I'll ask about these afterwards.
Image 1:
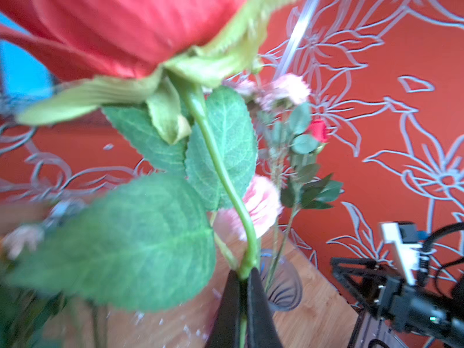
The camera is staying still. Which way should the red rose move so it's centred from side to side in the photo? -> left
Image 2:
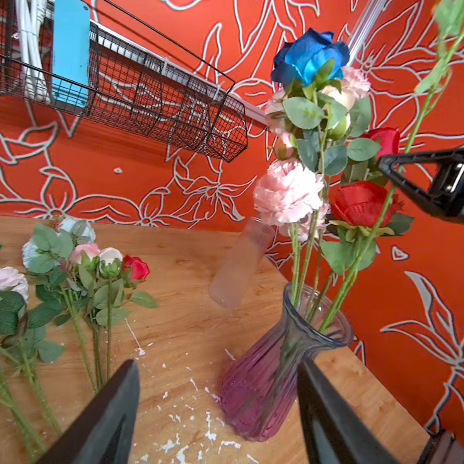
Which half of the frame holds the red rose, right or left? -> left
